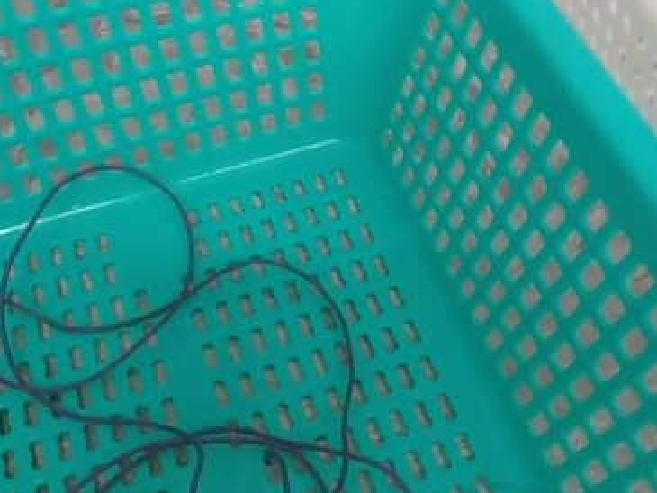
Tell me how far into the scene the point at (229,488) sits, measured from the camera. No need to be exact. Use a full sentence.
The camera sees the point at (229,488) at a depth of 23 cm.
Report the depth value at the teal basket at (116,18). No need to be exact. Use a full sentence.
The photo places the teal basket at (116,18) at a depth of 24 cm.
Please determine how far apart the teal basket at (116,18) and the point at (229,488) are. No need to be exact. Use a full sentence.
The direct distance between the teal basket at (116,18) and the point at (229,488) works out to 16 cm.
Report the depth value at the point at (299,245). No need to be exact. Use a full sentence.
From the lens, the point at (299,245) is about 28 cm away.
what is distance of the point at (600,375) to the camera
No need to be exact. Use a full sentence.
Relative to the camera, the point at (600,375) sits at a depth of 19 cm.
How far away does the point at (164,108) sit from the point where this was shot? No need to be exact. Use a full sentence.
Seen from the camera, the point at (164,108) lies at a depth of 27 cm.
